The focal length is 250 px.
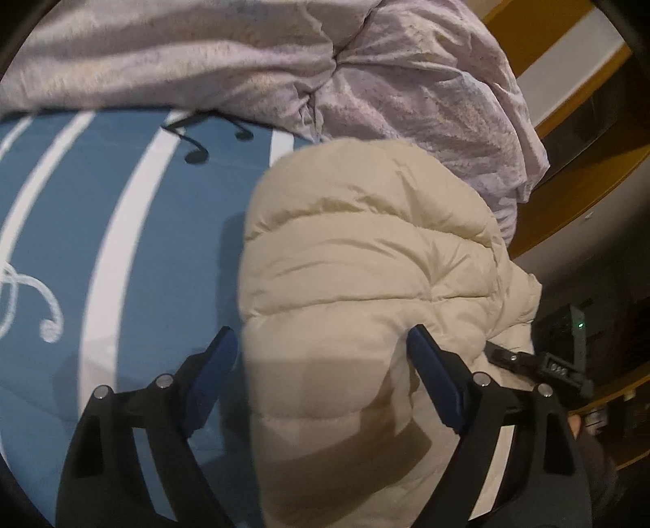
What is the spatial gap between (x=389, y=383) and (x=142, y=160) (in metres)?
0.259

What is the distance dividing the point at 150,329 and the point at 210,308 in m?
0.046

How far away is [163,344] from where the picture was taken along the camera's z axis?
0.130 m

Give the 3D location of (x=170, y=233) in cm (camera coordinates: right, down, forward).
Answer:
(-11.7, -2.4, 16.4)

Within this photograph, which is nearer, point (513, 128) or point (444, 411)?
point (444, 411)

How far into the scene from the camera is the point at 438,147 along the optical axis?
0.314 m

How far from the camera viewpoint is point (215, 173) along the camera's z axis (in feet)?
0.684

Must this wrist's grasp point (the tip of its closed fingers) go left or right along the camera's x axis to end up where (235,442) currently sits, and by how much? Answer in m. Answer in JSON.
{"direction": "left", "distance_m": 0.056}

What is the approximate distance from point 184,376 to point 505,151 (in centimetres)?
48.1

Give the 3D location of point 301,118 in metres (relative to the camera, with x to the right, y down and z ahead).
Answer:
(-0.029, -0.190, 0.284)

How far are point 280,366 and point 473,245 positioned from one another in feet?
0.500

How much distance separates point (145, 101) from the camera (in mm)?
182

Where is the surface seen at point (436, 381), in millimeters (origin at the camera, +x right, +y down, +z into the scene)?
(43, 44, 80)

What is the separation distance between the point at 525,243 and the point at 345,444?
169.6 centimetres

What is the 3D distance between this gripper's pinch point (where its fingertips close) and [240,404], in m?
0.078

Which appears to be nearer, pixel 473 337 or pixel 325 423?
pixel 325 423

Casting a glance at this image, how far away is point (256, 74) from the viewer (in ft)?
0.690

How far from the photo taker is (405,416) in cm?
10.2

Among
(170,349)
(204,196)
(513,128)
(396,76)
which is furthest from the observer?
(513,128)

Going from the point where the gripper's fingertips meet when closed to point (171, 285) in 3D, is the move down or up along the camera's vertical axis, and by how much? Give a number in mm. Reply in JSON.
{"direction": "up", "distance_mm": 21}

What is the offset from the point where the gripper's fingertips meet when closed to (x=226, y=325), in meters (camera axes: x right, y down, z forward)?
(-0.066, 0.006, 0.028)

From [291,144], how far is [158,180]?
0.554ft

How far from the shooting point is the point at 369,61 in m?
0.240

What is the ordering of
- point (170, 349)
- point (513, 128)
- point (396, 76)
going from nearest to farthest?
point (170, 349) < point (396, 76) < point (513, 128)

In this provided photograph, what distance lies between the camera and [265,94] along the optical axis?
0.230m

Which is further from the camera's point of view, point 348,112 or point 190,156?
point 348,112

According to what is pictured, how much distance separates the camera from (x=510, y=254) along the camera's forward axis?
1.306 metres
